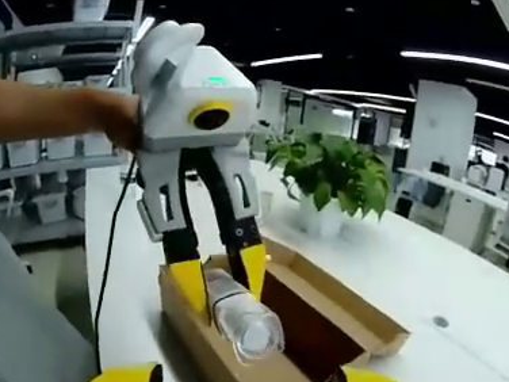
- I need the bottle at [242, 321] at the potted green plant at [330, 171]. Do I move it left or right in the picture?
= right
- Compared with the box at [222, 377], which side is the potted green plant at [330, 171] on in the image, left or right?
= right
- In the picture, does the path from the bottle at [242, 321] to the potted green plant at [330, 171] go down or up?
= up
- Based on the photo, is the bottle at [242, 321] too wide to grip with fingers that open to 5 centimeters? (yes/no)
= no
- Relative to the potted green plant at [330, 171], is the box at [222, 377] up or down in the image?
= down
